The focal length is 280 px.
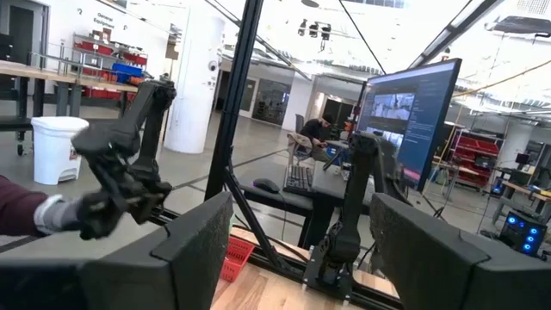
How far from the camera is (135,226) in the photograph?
226.0cm

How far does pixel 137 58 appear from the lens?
5.18m

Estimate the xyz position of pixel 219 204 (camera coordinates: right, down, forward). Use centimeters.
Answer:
(-1.8, 1.6, 9.2)

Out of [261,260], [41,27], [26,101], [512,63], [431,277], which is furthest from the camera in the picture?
[41,27]

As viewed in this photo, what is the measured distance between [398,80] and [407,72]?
0.207ft

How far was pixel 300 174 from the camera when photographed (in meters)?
1.44

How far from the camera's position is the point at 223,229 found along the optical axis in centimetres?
9.4

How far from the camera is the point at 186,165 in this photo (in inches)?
160.43

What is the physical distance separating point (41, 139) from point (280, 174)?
2341mm

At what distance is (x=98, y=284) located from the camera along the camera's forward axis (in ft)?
0.13

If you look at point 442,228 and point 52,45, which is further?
point 52,45

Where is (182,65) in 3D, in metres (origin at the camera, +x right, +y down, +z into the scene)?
(-1.368, -1.329, 4.119)

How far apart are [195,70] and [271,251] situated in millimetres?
3913

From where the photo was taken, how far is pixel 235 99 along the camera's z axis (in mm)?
721

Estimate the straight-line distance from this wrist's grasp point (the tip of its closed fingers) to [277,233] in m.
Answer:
2.58

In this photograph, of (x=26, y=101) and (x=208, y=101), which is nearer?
(x=26, y=101)

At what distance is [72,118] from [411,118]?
2987mm

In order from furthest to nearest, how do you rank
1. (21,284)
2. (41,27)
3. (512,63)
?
(41,27)
(512,63)
(21,284)

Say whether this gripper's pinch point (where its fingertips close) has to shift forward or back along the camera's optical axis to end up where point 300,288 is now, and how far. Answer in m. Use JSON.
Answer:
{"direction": "forward", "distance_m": 0.598}

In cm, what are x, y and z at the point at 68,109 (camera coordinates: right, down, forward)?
(-219.0, -48.9, 293.5)

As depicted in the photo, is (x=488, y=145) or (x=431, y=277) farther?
(x=488, y=145)

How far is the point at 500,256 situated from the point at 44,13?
636.7 centimetres

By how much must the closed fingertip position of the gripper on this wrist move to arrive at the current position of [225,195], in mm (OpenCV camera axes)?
(-29, -4, -7)

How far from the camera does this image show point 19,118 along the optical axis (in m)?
2.94

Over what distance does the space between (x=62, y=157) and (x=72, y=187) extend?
29.7 centimetres

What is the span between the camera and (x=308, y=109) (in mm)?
5368

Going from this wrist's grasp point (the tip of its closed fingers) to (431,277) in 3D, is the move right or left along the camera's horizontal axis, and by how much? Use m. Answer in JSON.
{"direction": "right", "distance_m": 0.029}
